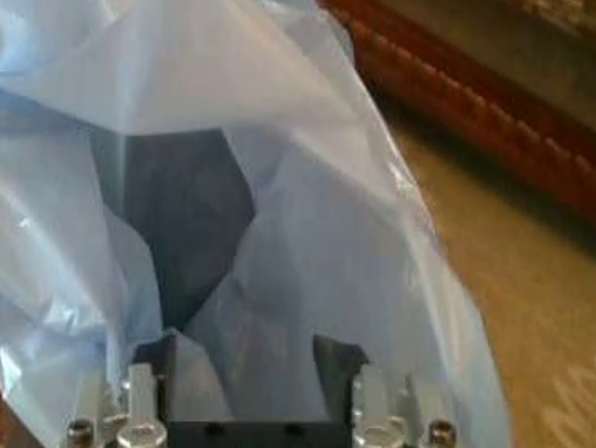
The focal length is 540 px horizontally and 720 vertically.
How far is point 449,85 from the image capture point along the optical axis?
0.81 m

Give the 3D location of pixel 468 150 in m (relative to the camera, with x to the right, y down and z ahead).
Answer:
(0.283, -0.095, 0.957)

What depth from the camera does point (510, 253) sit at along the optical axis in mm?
832

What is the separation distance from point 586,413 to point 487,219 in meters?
0.25

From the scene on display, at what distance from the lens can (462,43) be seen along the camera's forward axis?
2.608ft

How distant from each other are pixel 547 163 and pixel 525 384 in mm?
240

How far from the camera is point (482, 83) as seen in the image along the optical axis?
2.614 feet

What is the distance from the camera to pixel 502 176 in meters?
0.94

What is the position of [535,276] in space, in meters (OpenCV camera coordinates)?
(0.327, 0.053, 0.817)

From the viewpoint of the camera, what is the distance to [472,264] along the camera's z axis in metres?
0.79

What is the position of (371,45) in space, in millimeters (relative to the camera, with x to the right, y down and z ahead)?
(109, -205, 841)

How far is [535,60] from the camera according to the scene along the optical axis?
2.471ft

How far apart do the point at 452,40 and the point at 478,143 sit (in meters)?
0.12

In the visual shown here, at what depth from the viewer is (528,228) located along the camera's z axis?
0.88 metres

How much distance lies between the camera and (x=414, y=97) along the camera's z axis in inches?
33.27
